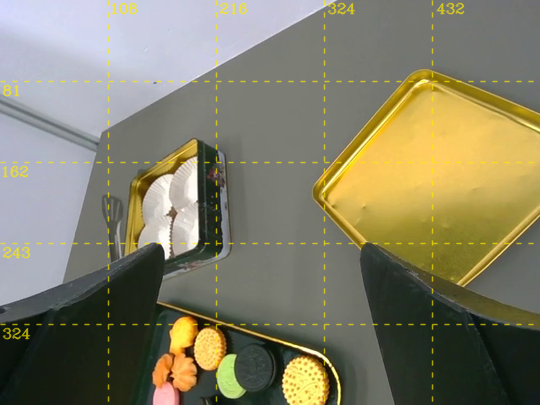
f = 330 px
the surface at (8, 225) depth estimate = 28.4 inches.
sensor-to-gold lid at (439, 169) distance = 11.8 inches.
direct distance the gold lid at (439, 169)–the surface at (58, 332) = 12.2 inches.
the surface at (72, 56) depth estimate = 23.6 inches.
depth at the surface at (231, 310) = 16.1 inches.
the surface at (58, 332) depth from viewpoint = 2.9 inches.
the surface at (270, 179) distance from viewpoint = 17.0 inches.
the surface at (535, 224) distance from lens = 9.7 inches.
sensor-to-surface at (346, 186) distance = 14.0 inches.
